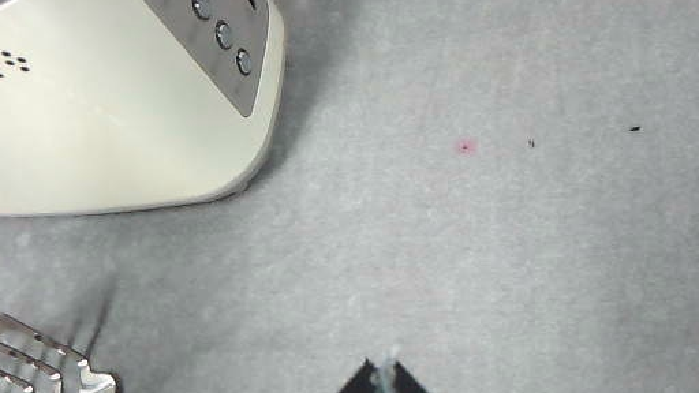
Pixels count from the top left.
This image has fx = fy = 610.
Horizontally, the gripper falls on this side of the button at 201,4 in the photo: right
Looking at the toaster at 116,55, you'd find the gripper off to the right in this shot.
